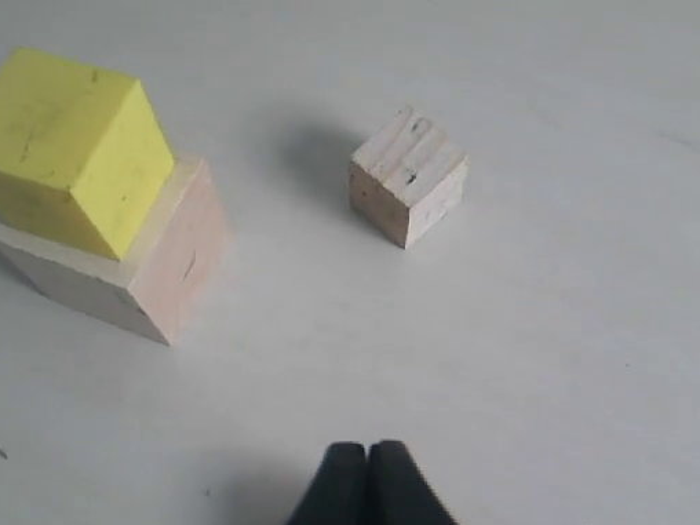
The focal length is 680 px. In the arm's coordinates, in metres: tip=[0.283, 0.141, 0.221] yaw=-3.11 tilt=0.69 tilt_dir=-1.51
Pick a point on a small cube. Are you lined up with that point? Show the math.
Small cube: pixel (408, 171)
Spot straight below the gripper: (361, 523)
Offset right in the image: about 0.025 m
Offset up in the image: about 0.185 m
Image right, in the arm's axes = (cos(yaw), sin(yaw)) = (cos(-3.11), sin(-3.11)) = (-1.000, -0.032)
Image up, in the arm's axes = (-sin(yaw), cos(yaw)) = (0.032, -1.000)
Move = offset right * image right + offset up * image up = 0.025 * (-1.000, -0.032) + 0.185 * (0.032, -1.000) = (-0.019, -0.186) m
Target = tip + move = (0.283, 0.141) + (-0.019, -0.186) = (0.264, -0.045) m
Length of the move = sqrt((-0.019)^2 + (-0.186)^2) = 0.187 m
Lined up (within 0.02 m)? 0.187 >= 0.02, so no
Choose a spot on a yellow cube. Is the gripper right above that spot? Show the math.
Yellow cube: pixel (62, 145)
Spot straight below the gripper: (361, 523)
Offset right in the image: about -0.122 m
Offset up in the image: about 0.141 m
Image right, in the arm's axes = (cos(yaw), sin(yaw)) = (cos(-3.11), sin(-3.11)) = (-1.000, -0.032)
Image up, in the arm's axes = (-sin(yaw), cos(yaw)) = (0.032, -1.000)
Move = offset right * image right + offset up * image up = -0.122 * (-1.000, -0.032) + 0.141 * (0.032, -1.000) = (0.127, -0.137) m
Target = tip + move = (0.283, 0.141) + (0.127, -0.137) = (0.410, 0.004) m
Length of the move = sqrt(0.127^2 + (-0.137)^2) = 0.187 m
Lined up (within 0.02 m)? 0.187 >= 0.02, so no
